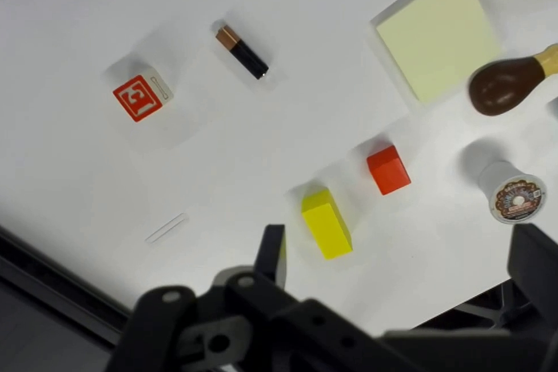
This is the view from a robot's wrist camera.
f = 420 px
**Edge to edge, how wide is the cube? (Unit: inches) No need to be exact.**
1 inch.

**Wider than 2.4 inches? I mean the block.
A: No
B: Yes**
A

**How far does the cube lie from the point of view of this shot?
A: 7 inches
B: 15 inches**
B

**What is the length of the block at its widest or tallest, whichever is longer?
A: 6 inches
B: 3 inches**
B

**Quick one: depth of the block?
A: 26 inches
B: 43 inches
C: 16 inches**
C

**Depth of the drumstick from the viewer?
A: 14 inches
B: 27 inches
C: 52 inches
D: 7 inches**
A

